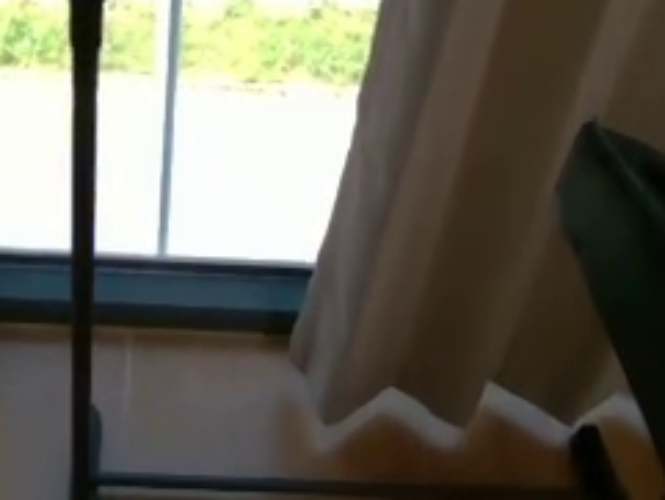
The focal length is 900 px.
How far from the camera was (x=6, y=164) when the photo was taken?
137.2 centimetres

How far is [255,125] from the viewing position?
1.39 meters

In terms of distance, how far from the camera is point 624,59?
1.07 meters

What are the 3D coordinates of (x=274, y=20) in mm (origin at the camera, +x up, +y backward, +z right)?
(326, -1268, -86)

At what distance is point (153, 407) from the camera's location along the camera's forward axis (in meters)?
1.47

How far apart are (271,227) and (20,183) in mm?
426

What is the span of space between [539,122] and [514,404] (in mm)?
636

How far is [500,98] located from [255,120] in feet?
1.38

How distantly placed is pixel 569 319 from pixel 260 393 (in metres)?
0.50

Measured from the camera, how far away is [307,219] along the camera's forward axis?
152.5cm

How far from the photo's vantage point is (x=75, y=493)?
112.8 cm

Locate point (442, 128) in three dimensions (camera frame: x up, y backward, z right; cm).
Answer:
(14.4, -109.0, 12.3)

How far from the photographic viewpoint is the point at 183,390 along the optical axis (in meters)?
1.50

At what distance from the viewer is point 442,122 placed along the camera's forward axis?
3.566 feet

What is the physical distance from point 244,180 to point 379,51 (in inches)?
17.57

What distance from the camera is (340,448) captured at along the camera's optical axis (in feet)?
4.88

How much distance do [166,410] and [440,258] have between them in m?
0.53

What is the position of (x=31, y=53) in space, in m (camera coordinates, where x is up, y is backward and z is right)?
(0.286, -1.246, -0.438)
